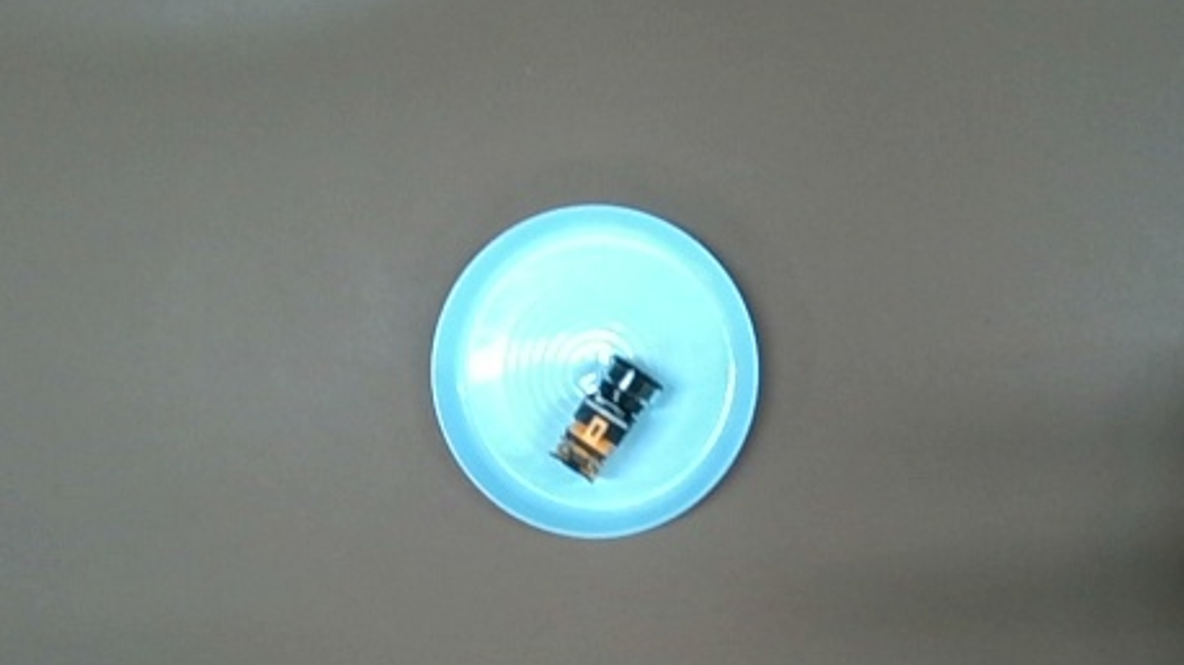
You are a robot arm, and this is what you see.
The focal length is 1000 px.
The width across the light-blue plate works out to 18 cm.
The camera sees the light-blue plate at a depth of 57 cm.
